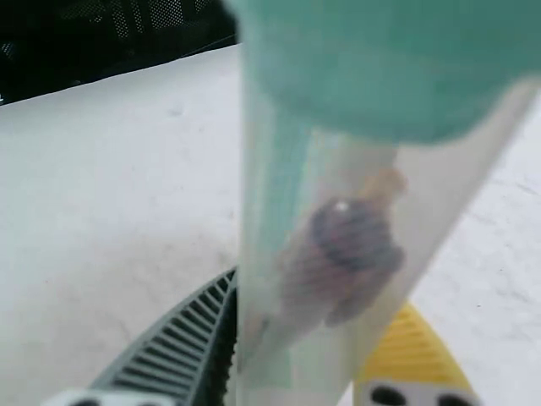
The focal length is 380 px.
depth of the spot at pixel x=29, y=301
A rough figure will do. Answer in a sentence. From where the picture was taken, the spot at pixel x=29, y=301 is about 0.24 meters away.
I'm wondering how far the spot at pixel x=535, y=331 is from the spot at pixel x=32, y=319. A rough figure will do. Answer in a sentence. The distance of the spot at pixel x=32, y=319 from the spot at pixel x=535, y=331 is about 0.30 meters.
Is it the case that the spot at pixel x=155, y=271 is closer to the camera than the spot at pixel x=455, y=347? True or false? false
Say which is more distant from the camera: the spot at pixel x=109, y=265 or the spot at pixel x=535, y=331. Answer in a sentence. Between the spot at pixel x=109, y=265 and the spot at pixel x=535, y=331, the object deeper in the scene is the spot at pixel x=109, y=265.
Is the spot at pixel x=496, y=384 or the spot at pixel x=32, y=319 the nearer one? Answer in a sentence. Looking at the spot at pixel x=496, y=384 and the spot at pixel x=32, y=319, the camera sits closer to the spot at pixel x=496, y=384.
